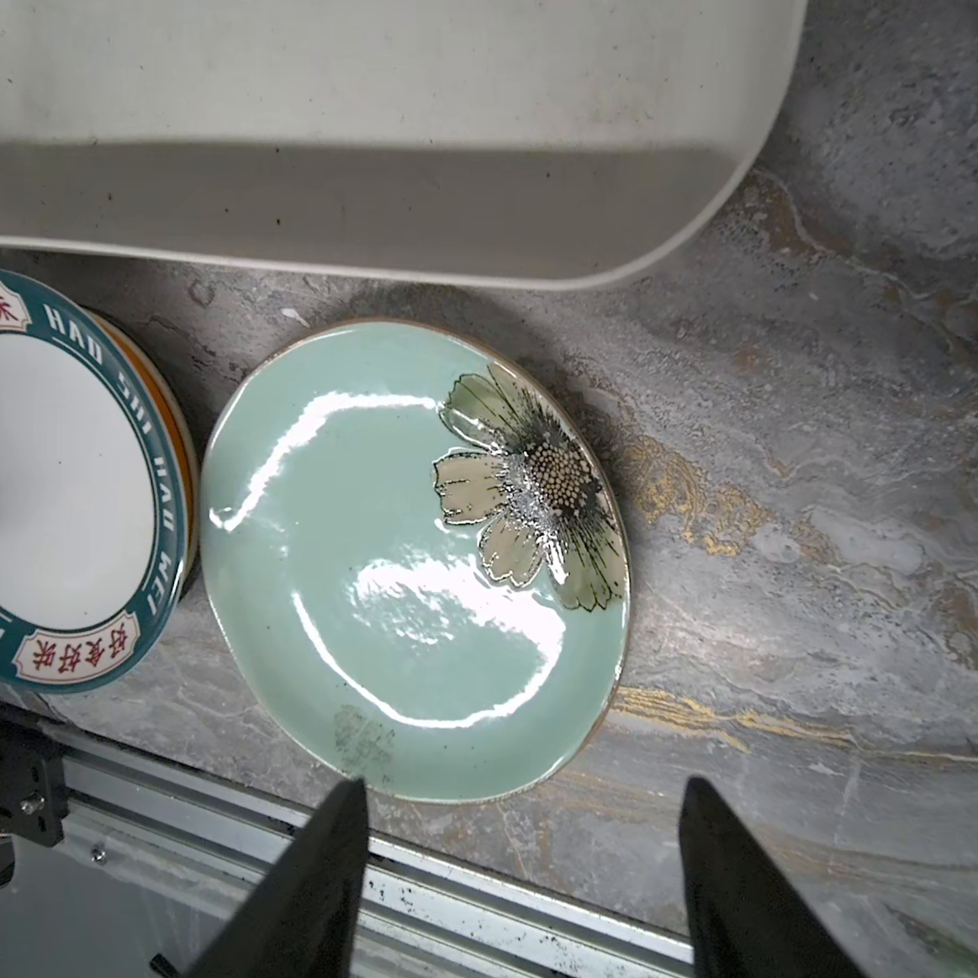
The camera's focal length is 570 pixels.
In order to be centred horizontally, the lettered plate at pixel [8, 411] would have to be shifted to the right.
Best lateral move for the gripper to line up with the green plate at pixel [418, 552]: left.
